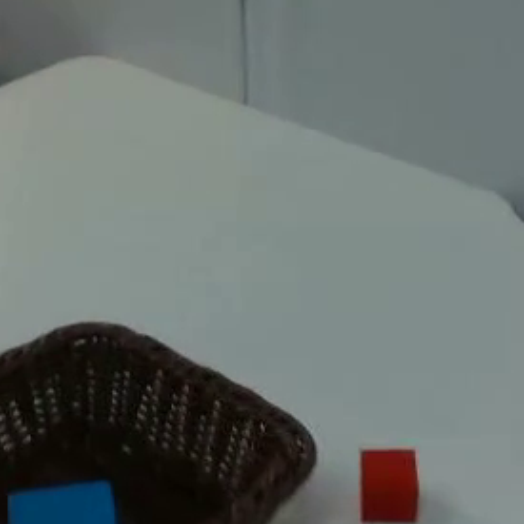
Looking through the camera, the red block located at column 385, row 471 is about 60.6cm away.
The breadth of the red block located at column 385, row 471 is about 2.9cm.
